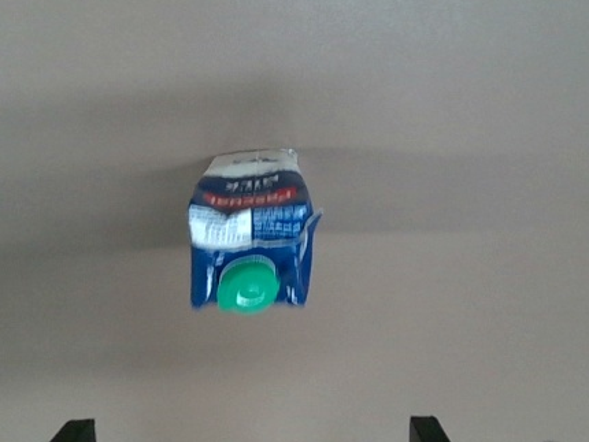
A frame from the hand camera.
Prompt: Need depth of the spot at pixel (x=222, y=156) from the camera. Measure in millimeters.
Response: 470 mm

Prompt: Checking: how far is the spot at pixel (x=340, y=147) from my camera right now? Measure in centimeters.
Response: 47.8 cm

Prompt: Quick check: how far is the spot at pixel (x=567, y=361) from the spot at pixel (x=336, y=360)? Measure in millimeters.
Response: 245 mm

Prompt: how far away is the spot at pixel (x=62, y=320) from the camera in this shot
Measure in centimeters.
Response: 53.4 cm

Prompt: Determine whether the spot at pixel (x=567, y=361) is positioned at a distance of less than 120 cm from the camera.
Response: yes

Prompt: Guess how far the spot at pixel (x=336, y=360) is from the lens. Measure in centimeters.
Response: 55.3 cm

